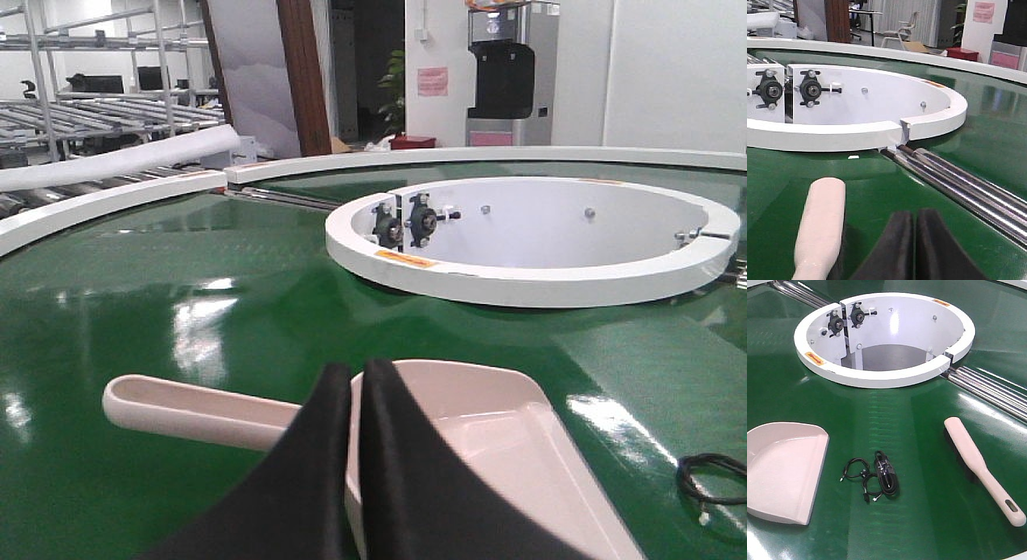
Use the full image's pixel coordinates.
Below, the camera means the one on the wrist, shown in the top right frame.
the broom @ [820, 236] left-right relation to gripper: left
TCP to the broom @ [820, 236] along tool axis (millimeters): 181
